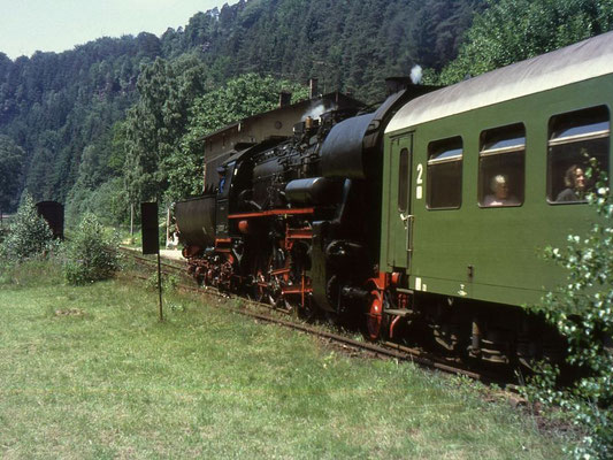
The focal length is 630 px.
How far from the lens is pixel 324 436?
580 centimetres

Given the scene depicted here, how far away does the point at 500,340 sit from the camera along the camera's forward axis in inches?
285

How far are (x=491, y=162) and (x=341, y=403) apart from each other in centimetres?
310

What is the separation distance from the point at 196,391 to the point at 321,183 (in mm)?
4785

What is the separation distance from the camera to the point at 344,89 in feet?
205

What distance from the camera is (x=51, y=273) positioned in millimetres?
22368

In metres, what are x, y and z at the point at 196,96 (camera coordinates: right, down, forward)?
(-10.39, -12.60, 59.65)

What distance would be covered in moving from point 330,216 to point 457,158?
3.89m

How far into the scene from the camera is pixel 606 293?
12.3 feet

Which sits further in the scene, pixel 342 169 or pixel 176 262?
pixel 176 262

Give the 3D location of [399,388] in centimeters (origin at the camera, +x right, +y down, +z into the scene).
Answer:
(107, 182, 729)

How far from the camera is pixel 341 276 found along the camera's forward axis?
1076 cm

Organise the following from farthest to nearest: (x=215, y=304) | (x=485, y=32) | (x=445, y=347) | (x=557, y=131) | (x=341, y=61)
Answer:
(x=341, y=61) > (x=485, y=32) > (x=215, y=304) > (x=445, y=347) > (x=557, y=131)

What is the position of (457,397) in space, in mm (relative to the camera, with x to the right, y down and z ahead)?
(1612, 1790, 6777)

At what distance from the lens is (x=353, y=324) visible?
11.7 metres

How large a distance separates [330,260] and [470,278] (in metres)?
3.59

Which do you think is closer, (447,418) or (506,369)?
(447,418)

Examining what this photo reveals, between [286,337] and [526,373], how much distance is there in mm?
4462

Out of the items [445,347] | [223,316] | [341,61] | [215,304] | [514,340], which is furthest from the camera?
[341,61]

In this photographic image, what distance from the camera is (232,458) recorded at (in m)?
5.35

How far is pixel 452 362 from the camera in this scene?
8510 mm

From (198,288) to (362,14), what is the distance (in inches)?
2181

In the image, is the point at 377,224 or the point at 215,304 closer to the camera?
the point at 377,224
